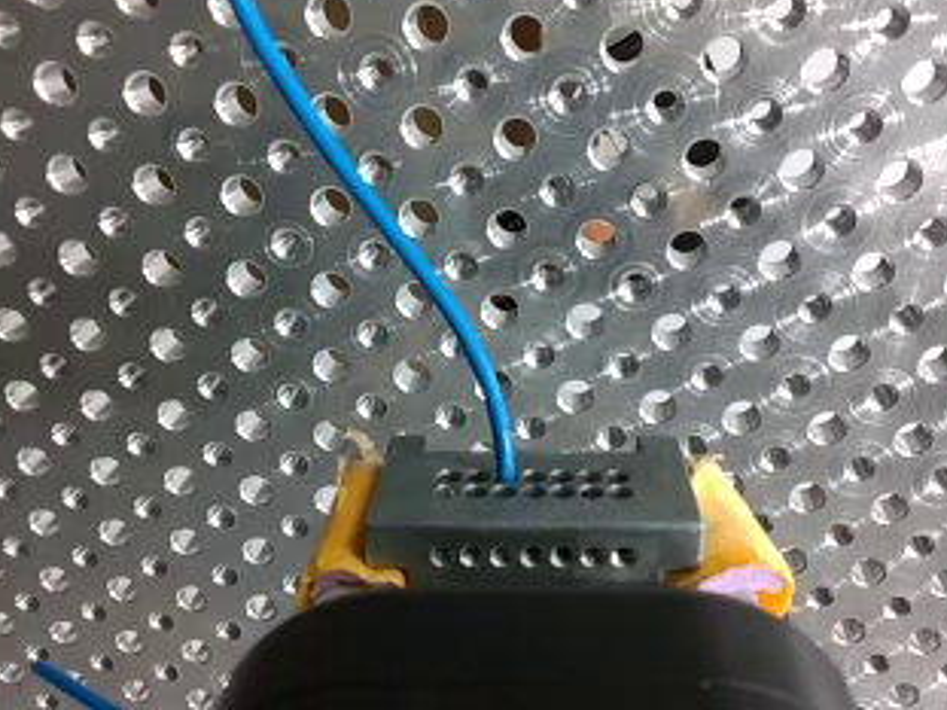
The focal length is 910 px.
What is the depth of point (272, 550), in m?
0.255
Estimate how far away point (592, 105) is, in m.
0.191
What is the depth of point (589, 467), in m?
0.122
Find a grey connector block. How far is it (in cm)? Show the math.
Location: (598, 522)
Endpoints: (369, 513), (698, 513)
Size in the image = 698 - 369 = 329 px
True size ≈ 4.1 cm
Distance from the camera = focal length * true size / size in the image = 910 * 4.1 / 329 = 11.3 cm
